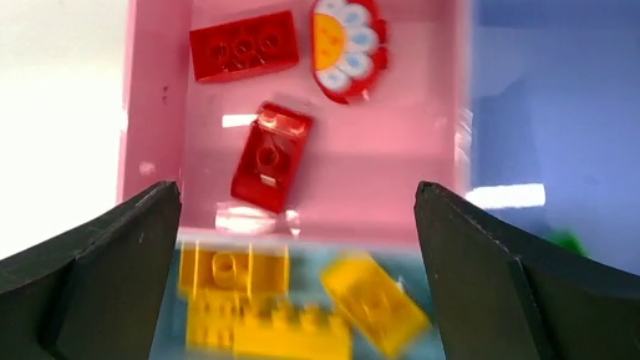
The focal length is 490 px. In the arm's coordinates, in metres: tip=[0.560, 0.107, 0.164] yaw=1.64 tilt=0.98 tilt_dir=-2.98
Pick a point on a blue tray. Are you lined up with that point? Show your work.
Blue tray: pixel (582, 120)
Where the gripper would land if lowered vertically: (332, 186)
Error right in the image ≈ 0.143 m
Error up in the image ≈ 0.037 m
Image right, in the arm's axes = (cos(yaw), sin(yaw)) = (cos(1.64), sin(1.64)) = (-0.069, 0.998)
Image up, in the arm's axes = (-sin(yaw), cos(yaw)) = (-0.998, -0.069)
Move = error right * image right + error up * image up = 0.143 * (-0.069, 0.998) + 0.037 * (-0.998, -0.069) = (-0.047, 0.140) m
Target = tip + move = (0.560, 0.107) + (-0.047, 0.140) = (0.513, 0.247) m
Distance to move = sqrt((-0.047)^2 + 0.140^2) = 0.148 m
Lined up (within 0.02 m)? 0.148 >= 0.02, so no
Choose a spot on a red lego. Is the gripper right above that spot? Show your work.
Red lego: pixel (255, 45)
Where the gripper would land if lowered vertically: (332, 186)
Error right in the image ≈ -0.042 m
Error up in the image ≈ 0.082 m
Image right, in the arm's axes = (cos(yaw), sin(yaw)) = (cos(1.64), sin(1.64)) = (-0.069, 0.998)
Image up, in the arm's axes = (-sin(yaw), cos(yaw)) = (-0.998, -0.069)
Move = error right * image right + error up * image up = -0.042 * (-0.069, 0.998) + 0.082 * (-0.998, -0.069) = (-0.079, -0.048) m
Target = tip + move = (0.560, 0.107) + (-0.079, -0.048) = (0.481, 0.059) m
Distance to move = sqrt((-0.079)^2 + (-0.048)^2) = 0.092 m
Lined up (within 0.02 m)? 0.092 >= 0.02, so no
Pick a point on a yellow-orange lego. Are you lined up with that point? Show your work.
Yellow-orange lego: pixel (366, 297)
Where the gripper would land if lowered vertically: (332, 186)
Error right in the image ≈ 0.020 m
Error up in the image ≈ -0.060 m
Image right, in the arm's axes = (cos(yaw), sin(yaw)) = (cos(1.64), sin(1.64)) = (-0.069, 0.998)
Image up, in the arm's axes = (-sin(yaw), cos(yaw)) = (-0.998, -0.069)
Move = error right * image right + error up * image up = 0.020 * (-0.069, 0.998) + (-0.060) * (-0.998, -0.069) = (0.058, 0.024) m
Target = tip + move = (0.560, 0.107) + (0.058, 0.024) = (0.618, 0.131) m
Distance to move = sqrt(0.058^2 + 0.024^2) = 0.063 m
Lined up (within 0.02 m)? 0.063 >= 0.02, so no
